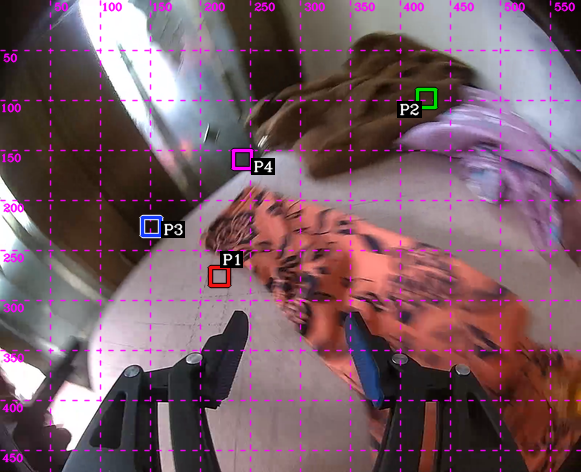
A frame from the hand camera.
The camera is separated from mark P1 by 241 millimeters.
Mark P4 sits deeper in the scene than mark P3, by 114 millimeters.
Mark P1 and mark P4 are 556 millimeters apart.
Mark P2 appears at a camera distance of 214 millimeters.
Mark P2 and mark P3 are 710 millimeters apart.
